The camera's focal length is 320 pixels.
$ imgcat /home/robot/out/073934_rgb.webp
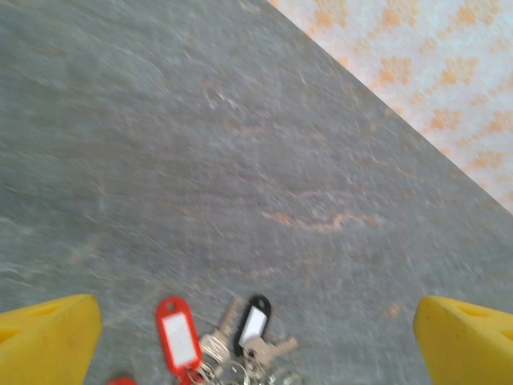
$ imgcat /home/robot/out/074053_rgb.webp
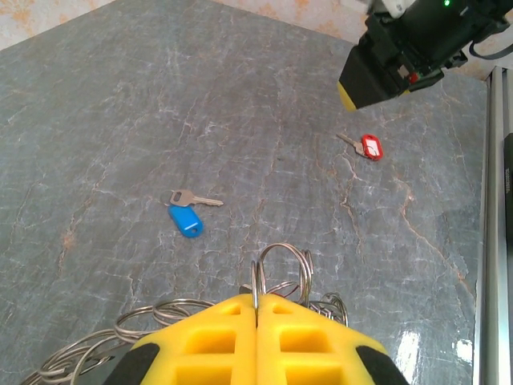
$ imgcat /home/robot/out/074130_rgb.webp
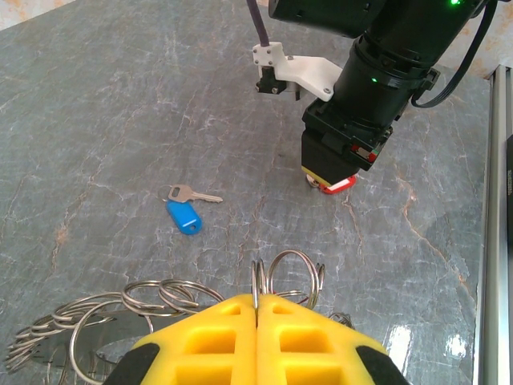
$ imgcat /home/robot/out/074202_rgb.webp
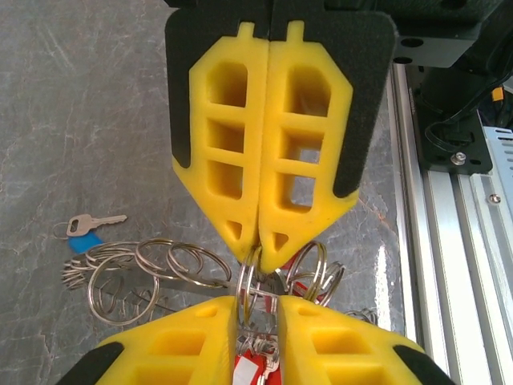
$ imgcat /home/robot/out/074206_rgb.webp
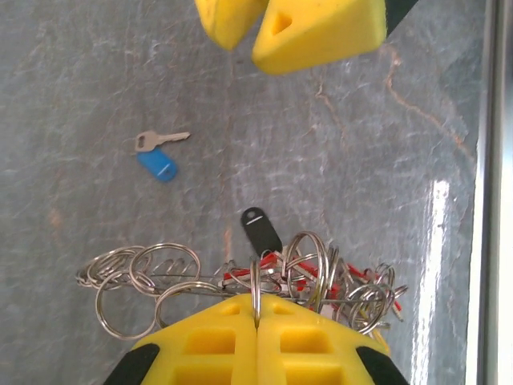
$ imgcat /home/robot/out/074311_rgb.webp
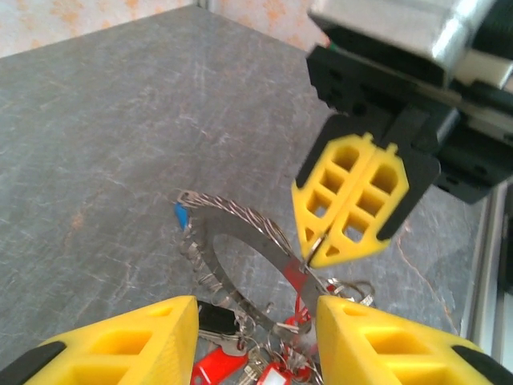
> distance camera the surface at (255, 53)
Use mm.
616
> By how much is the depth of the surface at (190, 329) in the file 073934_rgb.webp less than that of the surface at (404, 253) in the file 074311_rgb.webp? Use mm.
134
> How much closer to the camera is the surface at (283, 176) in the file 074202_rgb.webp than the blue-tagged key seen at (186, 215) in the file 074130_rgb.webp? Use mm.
215
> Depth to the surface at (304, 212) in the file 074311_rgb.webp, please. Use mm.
146
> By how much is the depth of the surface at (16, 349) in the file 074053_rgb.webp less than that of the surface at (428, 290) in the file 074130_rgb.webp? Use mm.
52
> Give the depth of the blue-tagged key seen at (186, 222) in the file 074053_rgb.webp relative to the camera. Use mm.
307
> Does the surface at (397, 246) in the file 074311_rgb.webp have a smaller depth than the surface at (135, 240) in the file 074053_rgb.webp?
No
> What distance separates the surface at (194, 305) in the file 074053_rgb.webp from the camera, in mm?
257
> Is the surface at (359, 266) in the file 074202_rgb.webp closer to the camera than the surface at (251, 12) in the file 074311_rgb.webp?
Yes
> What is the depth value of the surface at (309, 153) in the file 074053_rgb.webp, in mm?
391
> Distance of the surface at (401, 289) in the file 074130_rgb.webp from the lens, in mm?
284
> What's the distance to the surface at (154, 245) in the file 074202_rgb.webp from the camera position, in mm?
285
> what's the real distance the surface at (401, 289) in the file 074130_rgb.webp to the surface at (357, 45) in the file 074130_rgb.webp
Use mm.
210
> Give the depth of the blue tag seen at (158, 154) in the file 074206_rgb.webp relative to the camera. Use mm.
299
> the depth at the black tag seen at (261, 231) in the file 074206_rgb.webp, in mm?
265
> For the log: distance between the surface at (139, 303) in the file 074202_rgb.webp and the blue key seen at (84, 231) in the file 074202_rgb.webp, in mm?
90
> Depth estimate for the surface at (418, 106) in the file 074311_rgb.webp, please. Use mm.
127
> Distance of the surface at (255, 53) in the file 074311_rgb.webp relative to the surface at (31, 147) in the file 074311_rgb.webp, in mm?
425
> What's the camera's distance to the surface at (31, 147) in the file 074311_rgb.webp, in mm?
366
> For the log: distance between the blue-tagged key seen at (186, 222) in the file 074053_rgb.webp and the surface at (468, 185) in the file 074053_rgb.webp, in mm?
333
